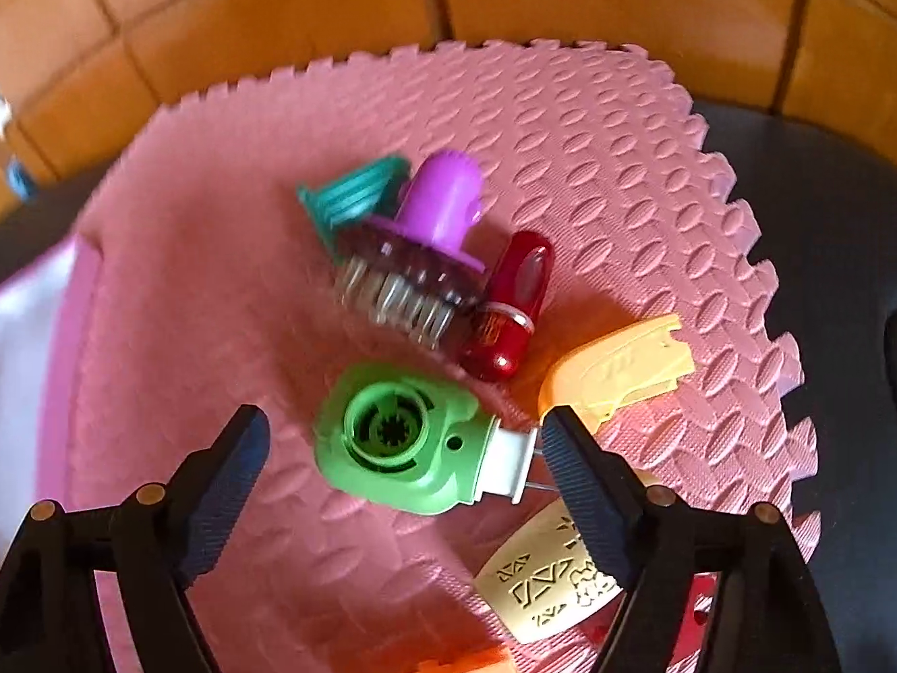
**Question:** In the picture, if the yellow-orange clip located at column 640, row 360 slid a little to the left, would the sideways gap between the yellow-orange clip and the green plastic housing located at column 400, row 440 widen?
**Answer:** No

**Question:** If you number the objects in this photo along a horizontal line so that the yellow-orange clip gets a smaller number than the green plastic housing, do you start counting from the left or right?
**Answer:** Right

